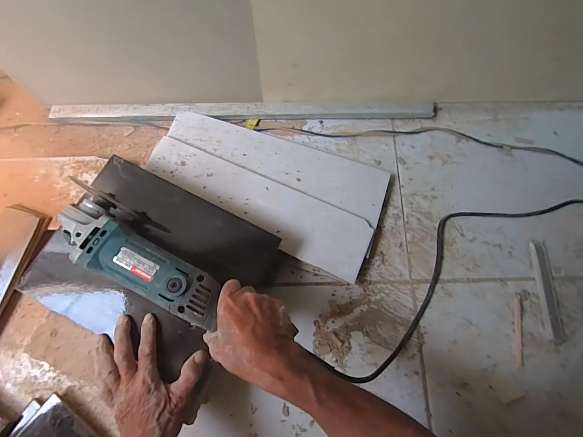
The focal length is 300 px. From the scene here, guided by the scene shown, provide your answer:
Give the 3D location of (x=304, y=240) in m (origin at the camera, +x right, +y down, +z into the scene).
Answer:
(0.021, 0.035, 0.475)

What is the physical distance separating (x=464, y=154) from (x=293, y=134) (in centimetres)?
32.5

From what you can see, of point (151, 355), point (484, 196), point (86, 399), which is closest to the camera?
point (151, 355)

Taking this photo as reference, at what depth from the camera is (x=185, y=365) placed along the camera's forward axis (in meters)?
0.366

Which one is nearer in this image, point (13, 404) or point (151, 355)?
point (151, 355)

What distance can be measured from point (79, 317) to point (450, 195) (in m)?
0.615

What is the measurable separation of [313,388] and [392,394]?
24.7cm

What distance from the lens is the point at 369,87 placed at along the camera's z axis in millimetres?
533

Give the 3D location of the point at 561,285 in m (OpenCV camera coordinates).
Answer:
(0.454, 0.112, 0.497)

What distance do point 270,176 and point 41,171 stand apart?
1.352 ft

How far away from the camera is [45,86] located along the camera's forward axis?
546 mm

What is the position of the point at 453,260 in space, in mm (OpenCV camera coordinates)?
(275, 71, 501)

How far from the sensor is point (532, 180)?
55.0cm

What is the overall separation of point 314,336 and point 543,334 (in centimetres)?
37.1

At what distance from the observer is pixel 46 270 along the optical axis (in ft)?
1.359

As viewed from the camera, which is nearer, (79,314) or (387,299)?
(79,314)

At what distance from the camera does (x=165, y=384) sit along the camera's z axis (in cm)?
35.9

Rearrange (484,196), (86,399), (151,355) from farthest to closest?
(484,196) > (86,399) > (151,355)

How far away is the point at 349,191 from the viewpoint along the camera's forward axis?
0.506 m

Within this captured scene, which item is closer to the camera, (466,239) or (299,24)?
(299,24)

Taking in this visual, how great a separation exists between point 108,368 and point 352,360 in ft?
1.115

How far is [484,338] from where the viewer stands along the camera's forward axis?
0.476 m

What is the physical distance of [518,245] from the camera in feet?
1.674
